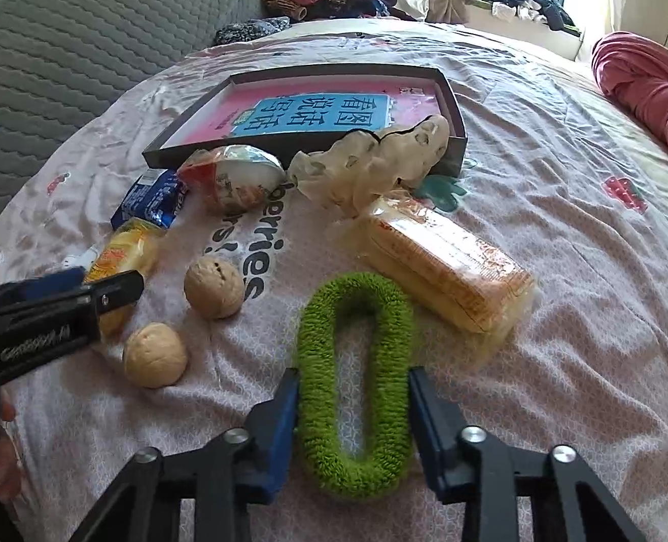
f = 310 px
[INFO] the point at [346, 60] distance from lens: 44 centimetres
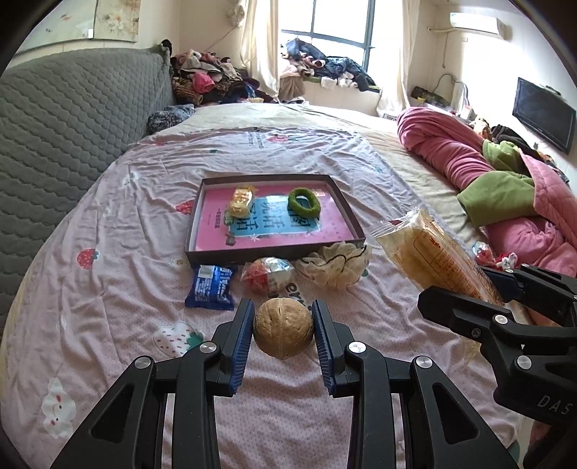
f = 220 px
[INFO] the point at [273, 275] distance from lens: 31 centimetres
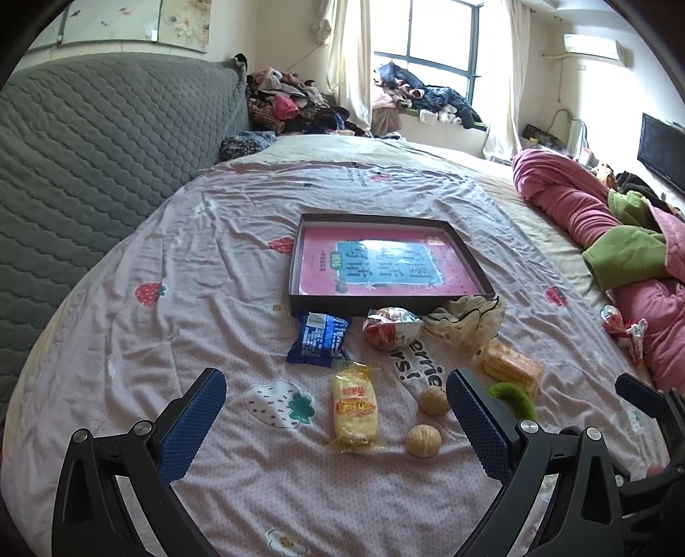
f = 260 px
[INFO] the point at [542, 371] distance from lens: 25 centimetres
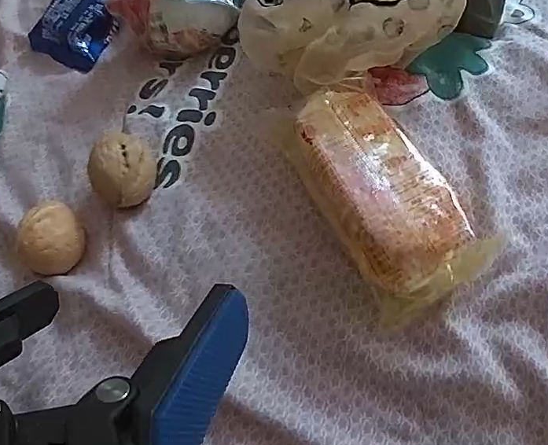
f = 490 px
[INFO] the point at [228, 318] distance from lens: 12 centimetres
